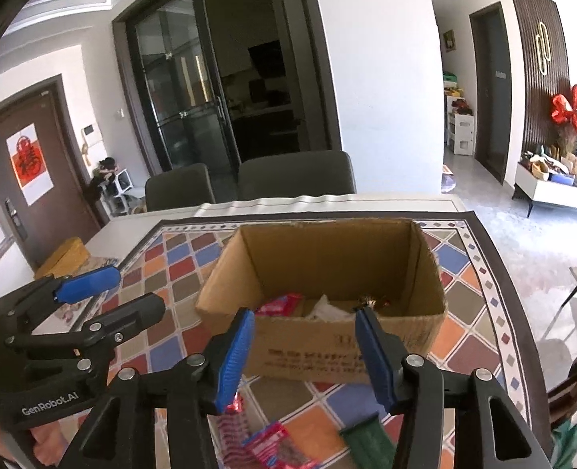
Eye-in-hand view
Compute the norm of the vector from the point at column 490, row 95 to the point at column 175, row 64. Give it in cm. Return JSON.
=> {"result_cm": 341.7}
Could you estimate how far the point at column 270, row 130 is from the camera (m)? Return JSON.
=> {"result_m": 3.233}
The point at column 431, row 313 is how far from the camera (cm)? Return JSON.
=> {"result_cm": 19.2}
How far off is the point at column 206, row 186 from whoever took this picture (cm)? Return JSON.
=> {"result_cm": 90.9}
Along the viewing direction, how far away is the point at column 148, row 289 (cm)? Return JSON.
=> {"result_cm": 49.5}
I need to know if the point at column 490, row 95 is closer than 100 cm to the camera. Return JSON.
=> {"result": false}
